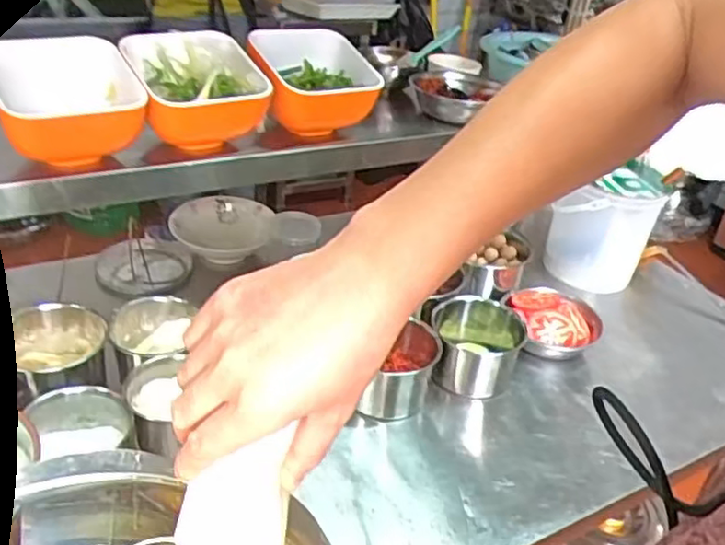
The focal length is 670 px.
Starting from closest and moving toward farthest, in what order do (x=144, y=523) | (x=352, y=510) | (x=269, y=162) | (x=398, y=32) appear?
(x=144, y=523)
(x=352, y=510)
(x=269, y=162)
(x=398, y=32)

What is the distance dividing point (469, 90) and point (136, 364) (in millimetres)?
679

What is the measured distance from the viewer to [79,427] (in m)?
0.792

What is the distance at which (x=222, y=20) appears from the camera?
1.947 meters

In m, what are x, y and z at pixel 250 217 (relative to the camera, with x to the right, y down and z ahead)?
(-0.202, -0.099, 1.212)

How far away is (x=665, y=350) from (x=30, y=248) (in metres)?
1.484

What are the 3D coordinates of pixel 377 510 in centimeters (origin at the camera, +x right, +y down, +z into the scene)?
(1.8, 27.5, 77.5)

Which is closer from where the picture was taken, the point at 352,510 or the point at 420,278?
the point at 420,278

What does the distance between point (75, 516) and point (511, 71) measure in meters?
0.907

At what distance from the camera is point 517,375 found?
3.281 feet

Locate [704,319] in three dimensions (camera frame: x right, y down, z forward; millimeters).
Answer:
(604, 84, 1185)

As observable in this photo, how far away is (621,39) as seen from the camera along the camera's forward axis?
15.03 inches

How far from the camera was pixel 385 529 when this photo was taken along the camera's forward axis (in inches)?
29.65

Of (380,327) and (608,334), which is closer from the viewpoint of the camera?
(380,327)

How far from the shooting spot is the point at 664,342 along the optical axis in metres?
1.118

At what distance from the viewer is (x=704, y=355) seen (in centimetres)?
109.3

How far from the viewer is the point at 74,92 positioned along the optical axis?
814mm

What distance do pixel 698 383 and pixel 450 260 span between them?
842mm

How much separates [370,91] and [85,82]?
355mm

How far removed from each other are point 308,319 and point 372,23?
217.8 centimetres

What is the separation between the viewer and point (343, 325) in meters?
0.346

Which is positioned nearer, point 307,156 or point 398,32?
point 307,156

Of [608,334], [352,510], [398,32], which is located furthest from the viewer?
[398,32]
